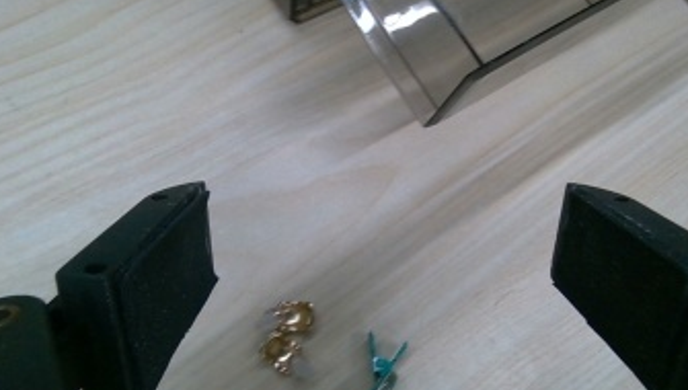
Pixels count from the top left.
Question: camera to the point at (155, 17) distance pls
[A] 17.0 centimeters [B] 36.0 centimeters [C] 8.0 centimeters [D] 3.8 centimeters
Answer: A

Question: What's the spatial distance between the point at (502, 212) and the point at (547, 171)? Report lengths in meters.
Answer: 0.026 meters

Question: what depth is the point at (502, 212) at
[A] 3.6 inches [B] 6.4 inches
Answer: B

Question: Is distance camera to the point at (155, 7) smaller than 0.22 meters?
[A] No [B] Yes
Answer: B

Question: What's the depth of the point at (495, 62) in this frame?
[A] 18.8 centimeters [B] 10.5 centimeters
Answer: B

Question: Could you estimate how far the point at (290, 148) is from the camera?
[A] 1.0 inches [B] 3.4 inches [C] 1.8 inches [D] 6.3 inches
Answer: D

